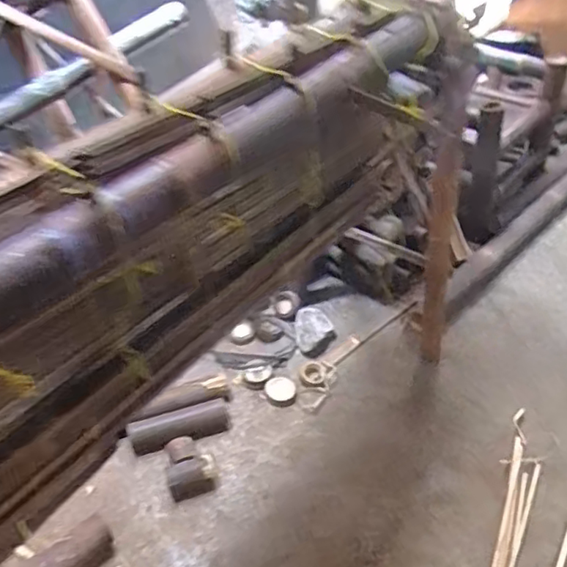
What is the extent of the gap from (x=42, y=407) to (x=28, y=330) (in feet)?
0.412

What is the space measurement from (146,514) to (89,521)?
0.133 metres

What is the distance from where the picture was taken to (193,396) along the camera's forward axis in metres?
1.544

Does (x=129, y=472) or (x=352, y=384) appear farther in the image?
(x=352, y=384)

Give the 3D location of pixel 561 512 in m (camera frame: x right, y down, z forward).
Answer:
(0.647, 0.533, 1.375)

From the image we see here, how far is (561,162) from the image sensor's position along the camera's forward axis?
8.018 feet

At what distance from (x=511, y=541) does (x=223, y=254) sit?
3.059 ft

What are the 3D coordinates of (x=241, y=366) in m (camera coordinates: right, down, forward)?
(-0.119, 0.234, 1.664)

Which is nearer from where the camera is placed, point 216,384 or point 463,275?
point 216,384

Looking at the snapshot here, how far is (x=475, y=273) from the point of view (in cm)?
196.8

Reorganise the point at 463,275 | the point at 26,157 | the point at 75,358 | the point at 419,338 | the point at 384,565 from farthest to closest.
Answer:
1. the point at 463,275
2. the point at 419,338
3. the point at 384,565
4. the point at 75,358
5. the point at 26,157

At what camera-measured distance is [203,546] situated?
1.327 metres

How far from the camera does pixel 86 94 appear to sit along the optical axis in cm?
149.5

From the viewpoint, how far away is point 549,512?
1376 millimetres

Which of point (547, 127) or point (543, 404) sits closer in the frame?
point (543, 404)

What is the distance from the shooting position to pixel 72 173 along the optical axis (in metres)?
0.690

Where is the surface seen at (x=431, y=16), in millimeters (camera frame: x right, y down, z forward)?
(267, -480, 1062)

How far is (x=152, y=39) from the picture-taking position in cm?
156.8

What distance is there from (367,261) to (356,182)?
1.818 feet

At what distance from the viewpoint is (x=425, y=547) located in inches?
52.67

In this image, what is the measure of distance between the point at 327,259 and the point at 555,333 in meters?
0.733

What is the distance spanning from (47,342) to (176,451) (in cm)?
70.6

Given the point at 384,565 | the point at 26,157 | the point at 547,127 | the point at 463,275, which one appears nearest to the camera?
the point at 26,157
